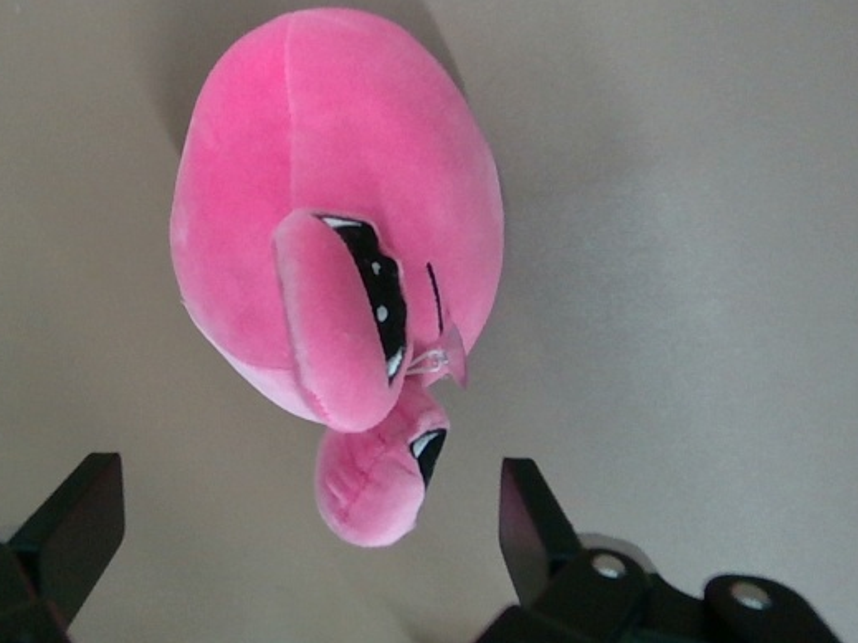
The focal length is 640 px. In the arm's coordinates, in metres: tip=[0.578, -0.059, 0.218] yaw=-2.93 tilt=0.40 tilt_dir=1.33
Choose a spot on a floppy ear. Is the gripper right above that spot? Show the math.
Floppy ear: pixel (349, 389)
Where the gripper would land: (399, 210)
Offset right in the picture ≈ 0.007 m (as if seen from straight overhead; perspective puts the point's pixel left of the landing spot)
Offset up in the picture ≈ 0.025 m (as if seen from straight overhead; perspective puts the point's pixel below the landing spot)
Picture right, in the arm's axes = (cos(yaw), sin(yaw)) = (cos(-2.93), sin(-2.93)) = (-0.978, -0.210)
Picture up, in the arm's axes = (-sin(yaw), cos(yaw)) = (0.210, -0.978)
Move = offset right * picture right + offset up * picture up = 0.007 * (-0.978, -0.210) + 0.025 * (0.210, -0.978) = (-0.002, -0.026) m
Target = tip + move = (0.578, -0.059) + (-0.002, -0.026) = (0.576, -0.085) m
Length of the move = sqrt((-0.002)^2 + (-0.026)^2) = 0.026 m
Lined up (within 0.02 m)? 0.026 >= 0.02, so no
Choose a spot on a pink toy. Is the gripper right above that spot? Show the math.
Pink toy: pixel (338, 215)
Where the gripper would land: (399, 210)
Offset right in the picture ≈ -0.002 m
Offset up in the picture ≈ 0.058 m
Picture right, in the arm's axes = (cos(yaw), sin(yaw)) = (cos(-2.93), sin(-2.93)) = (-0.978, -0.210)
Picture up, in the arm's axes = (-sin(yaw), cos(yaw)) = (0.210, -0.978)
Move = offset right * picture right + offset up * picture up = -0.002 * (-0.978, -0.210) + 0.058 * (0.210, -0.978) = (0.014, -0.056) m
Target = tip + move = (0.578, -0.059) + (0.014, -0.056) = (0.592, -0.115) m
Length of the move = sqrt(0.014^2 + (-0.056)^2) = 0.058 m
Lined up (within 0.02 m)? 0.058 >= 0.02, so no
